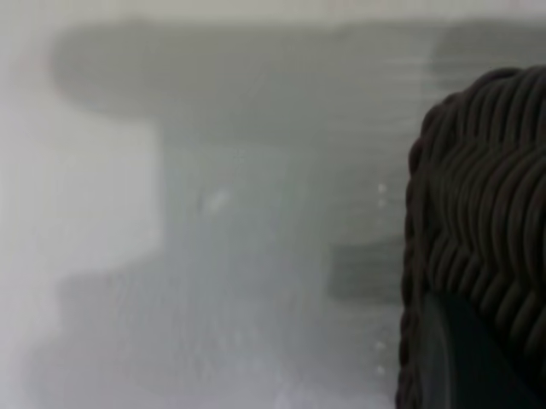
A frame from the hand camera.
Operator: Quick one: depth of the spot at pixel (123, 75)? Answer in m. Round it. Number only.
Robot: 0.17
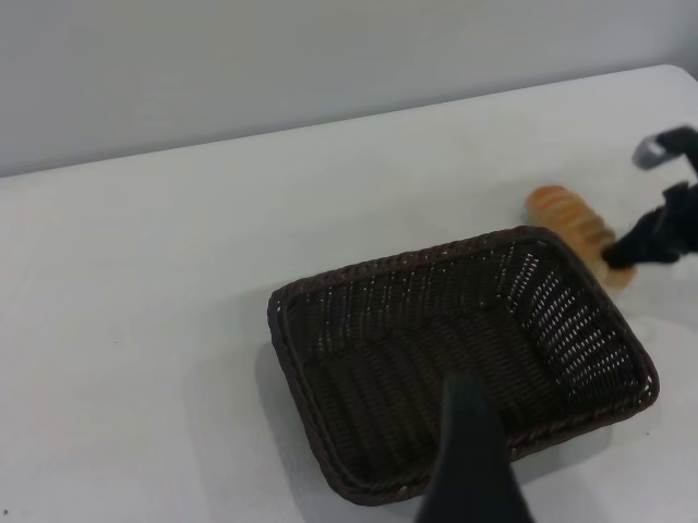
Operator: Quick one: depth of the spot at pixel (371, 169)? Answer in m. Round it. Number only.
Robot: 0.81
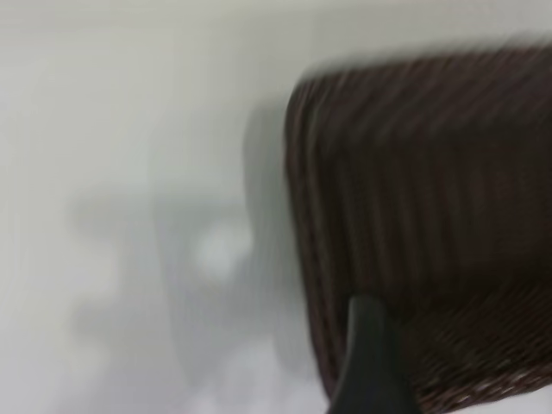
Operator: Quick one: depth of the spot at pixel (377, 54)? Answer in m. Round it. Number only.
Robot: 0.40
